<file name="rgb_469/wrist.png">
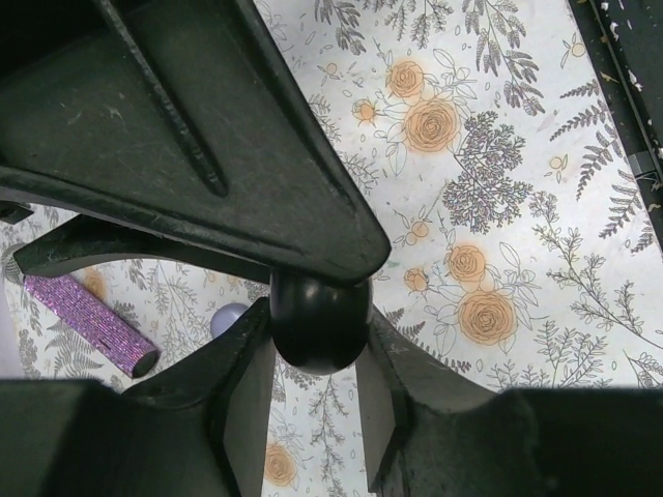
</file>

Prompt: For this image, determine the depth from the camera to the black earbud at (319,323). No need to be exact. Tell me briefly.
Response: 10 cm, roughly.

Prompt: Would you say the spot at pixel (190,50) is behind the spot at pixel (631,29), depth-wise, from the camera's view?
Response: no

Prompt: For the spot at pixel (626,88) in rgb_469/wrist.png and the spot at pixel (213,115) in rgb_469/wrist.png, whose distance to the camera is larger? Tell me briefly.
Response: The spot at pixel (626,88) in rgb_469/wrist.png, I'd say.

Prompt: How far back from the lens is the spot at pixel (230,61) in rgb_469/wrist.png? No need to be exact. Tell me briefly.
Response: 9 cm.

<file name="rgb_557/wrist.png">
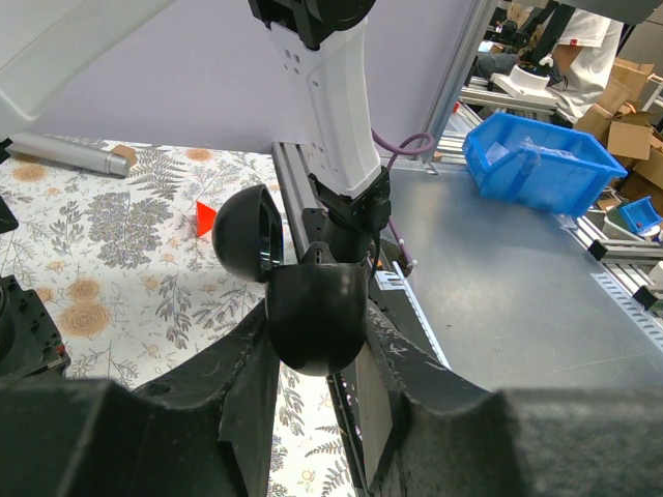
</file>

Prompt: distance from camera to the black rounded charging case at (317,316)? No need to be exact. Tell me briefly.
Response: 9 cm or so.

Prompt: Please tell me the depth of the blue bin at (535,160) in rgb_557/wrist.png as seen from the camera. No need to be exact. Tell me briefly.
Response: Maybe 76 cm.

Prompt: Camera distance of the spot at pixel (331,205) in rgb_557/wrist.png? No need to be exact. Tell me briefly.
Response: Somewhere near 49 cm.

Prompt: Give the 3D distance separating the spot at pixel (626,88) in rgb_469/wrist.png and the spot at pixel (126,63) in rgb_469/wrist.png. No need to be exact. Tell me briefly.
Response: roughly 30 cm

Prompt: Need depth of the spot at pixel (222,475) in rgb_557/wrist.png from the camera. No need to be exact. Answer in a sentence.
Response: I'd estimate 7 cm.

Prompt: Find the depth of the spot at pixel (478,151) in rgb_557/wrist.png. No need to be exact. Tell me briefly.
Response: Roughly 85 cm from the viewpoint.

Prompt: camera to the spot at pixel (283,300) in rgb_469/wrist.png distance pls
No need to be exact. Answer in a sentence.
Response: The depth is 10 cm.

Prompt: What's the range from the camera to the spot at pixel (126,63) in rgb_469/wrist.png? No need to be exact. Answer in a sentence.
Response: The depth is 9 cm.

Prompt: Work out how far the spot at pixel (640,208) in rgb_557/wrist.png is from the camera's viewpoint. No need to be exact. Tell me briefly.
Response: 260 cm from the camera.

